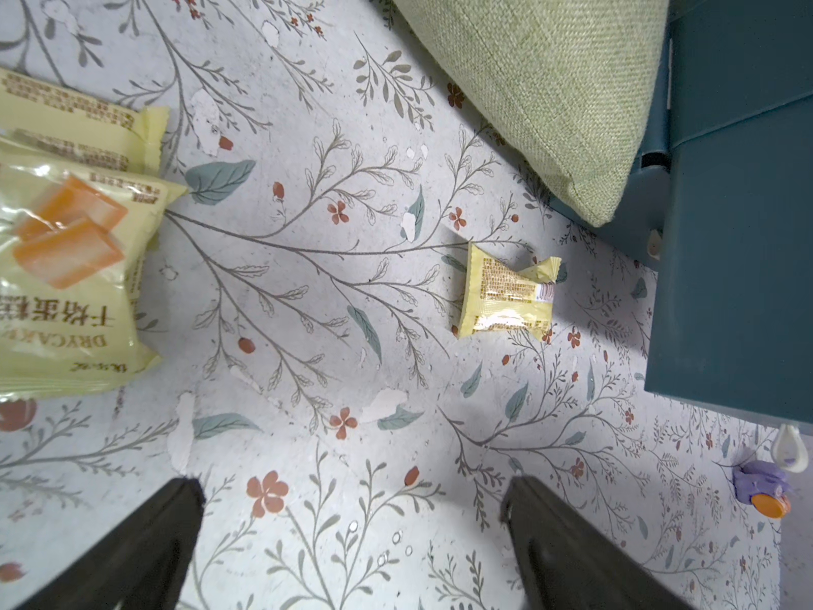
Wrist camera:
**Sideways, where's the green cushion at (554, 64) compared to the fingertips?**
That's 0.086 m to the right.

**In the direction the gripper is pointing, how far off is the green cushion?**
0.120 m ahead.

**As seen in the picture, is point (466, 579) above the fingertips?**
No.

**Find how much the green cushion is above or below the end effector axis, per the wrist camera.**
Should be 0.108 m up.

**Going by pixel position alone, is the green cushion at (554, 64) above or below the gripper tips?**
In the camera image, the green cushion at (554, 64) is above the gripper tips.

